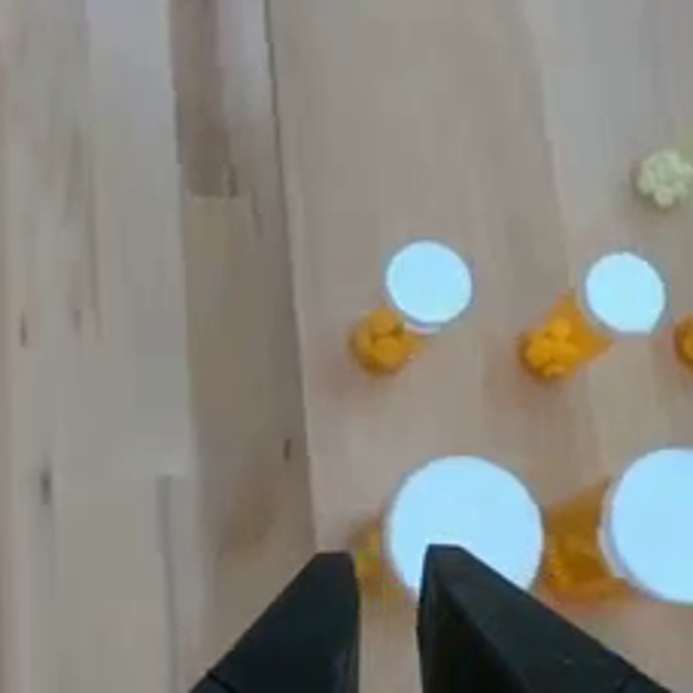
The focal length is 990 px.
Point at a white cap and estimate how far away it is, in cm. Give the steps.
Location: (679, 524)
Opposite edges: (679, 451), (679, 603)
Span in pixels = 603 − 451 = 152 px
True span ≈ 4.4 cm
Distance = focal length × true span ÷ span in pixels = 990 × 4.4 ÷ 152 = 28.7 cm
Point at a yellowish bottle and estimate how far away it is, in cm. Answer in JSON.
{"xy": [609, 311], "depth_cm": 30.6}
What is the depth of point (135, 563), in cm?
46.9
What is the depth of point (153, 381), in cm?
49.2
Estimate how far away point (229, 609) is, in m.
0.470
